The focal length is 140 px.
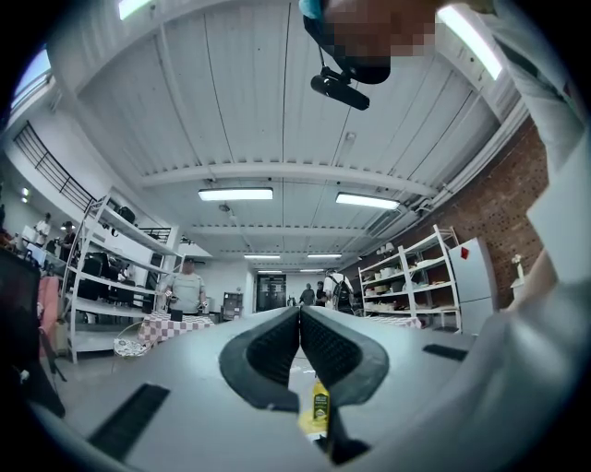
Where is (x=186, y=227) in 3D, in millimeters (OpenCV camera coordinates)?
(-3113, -306, 3291)

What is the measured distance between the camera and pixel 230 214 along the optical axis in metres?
2.513

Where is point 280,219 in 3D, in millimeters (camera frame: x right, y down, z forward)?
(-428, -447, 3352)

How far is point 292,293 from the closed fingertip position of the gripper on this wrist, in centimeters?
614.8

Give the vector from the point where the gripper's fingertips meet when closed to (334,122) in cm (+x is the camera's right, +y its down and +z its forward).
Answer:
(42.8, -142.9, 121.8)

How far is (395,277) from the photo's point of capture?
9.558 feet

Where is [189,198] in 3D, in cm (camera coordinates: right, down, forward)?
(-224.9, -82.5, 240.7)

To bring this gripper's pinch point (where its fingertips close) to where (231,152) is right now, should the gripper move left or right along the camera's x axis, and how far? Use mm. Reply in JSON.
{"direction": "left", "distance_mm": 936}

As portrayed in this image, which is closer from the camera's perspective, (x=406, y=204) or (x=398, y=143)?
(x=398, y=143)

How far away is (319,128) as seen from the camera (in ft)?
4.641

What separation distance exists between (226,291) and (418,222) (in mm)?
6824

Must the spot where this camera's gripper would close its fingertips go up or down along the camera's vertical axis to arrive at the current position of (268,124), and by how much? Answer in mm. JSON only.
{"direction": "up", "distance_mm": 1397}

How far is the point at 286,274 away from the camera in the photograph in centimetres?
606.6

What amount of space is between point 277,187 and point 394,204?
2110 millimetres

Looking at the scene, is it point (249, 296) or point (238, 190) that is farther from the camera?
point (249, 296)

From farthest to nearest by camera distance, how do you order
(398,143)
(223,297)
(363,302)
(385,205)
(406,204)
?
1. (223,297)
2. (363,302)
3. (406,204)
4. (385,205)
5. (398,143)

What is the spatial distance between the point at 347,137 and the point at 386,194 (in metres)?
1.550

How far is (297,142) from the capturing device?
5.214ft

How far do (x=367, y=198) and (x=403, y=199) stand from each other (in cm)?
131.5

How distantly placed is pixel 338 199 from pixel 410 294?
2.446 metres

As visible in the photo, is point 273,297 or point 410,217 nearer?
point 410,217

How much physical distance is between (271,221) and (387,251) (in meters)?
3.071

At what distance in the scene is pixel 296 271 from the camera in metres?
5.815

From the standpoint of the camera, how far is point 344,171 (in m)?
1.933

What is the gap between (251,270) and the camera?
566.8cm

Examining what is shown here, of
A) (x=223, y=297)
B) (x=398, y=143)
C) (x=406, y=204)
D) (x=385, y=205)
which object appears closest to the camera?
(x=398, y=143)

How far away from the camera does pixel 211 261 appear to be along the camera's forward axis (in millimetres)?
5472
